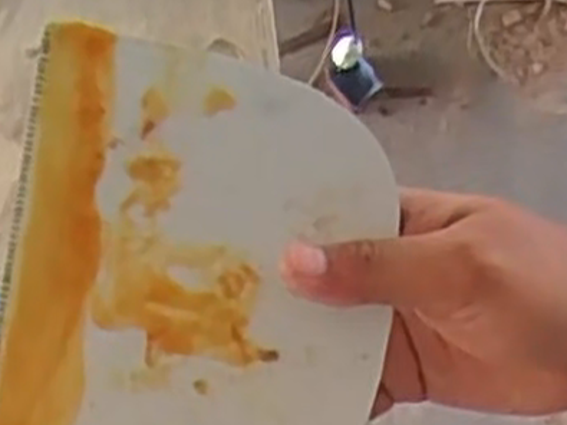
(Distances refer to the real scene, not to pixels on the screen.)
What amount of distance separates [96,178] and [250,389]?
0.082 metres

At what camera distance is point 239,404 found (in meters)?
0.344

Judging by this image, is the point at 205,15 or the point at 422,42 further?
the point at 422,42

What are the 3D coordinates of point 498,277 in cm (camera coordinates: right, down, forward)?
(6.5, 2.0, 32.4)

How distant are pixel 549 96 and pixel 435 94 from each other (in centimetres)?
18.3

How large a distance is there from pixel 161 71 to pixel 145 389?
10.0cm

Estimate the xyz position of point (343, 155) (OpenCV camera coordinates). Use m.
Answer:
(0.020, -0.018, 0.353)

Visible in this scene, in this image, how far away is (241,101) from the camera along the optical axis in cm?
34.8

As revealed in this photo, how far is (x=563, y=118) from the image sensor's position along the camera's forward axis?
170.8cm

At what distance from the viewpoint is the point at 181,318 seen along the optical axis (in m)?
0.344

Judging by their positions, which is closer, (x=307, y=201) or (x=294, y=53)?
(x=307, y=201)

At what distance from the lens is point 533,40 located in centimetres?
179.7

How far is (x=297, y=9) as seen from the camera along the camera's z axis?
77.70 inches

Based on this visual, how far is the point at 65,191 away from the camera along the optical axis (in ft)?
1.128

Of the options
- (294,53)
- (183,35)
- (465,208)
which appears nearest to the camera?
(465,208)

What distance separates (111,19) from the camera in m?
0.804

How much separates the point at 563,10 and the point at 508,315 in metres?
1.589

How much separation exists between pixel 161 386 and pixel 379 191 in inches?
3.68

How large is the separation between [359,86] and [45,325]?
1.361 m

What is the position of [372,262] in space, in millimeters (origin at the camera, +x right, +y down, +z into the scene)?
(27, 15, 329)

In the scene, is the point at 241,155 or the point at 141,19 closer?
the point at 241,155

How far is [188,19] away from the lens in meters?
0.790

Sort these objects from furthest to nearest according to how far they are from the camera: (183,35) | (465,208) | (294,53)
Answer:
1. (294,53)
2. (183,35)
3. (465,208)
